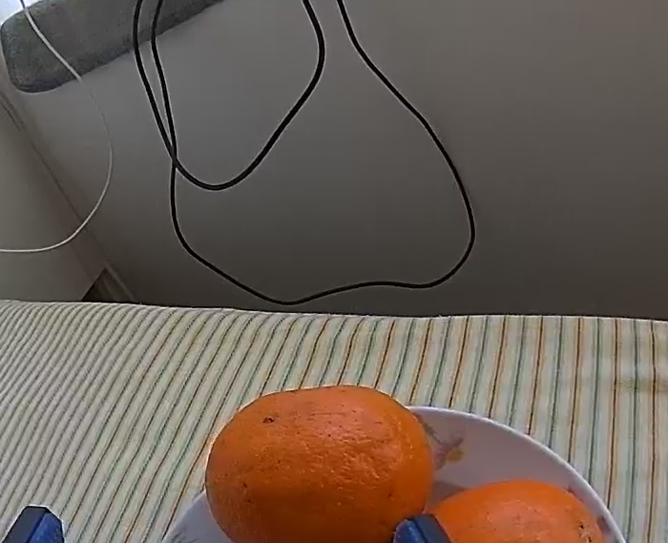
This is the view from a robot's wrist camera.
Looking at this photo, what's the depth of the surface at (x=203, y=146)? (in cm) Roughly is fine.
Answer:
approximately 49 centimetres
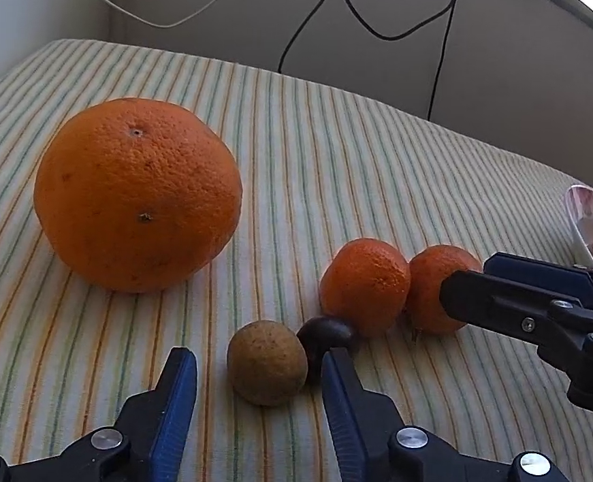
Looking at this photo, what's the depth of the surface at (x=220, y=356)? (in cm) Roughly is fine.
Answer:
approximately 13 centimetres
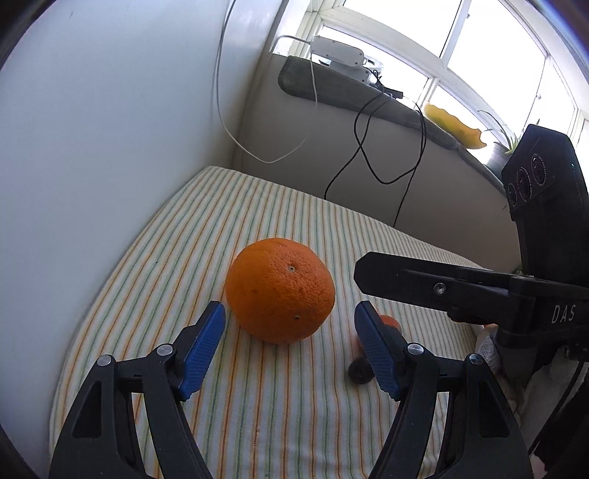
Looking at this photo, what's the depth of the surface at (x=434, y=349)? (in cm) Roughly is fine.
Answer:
approximately 18 centimetres
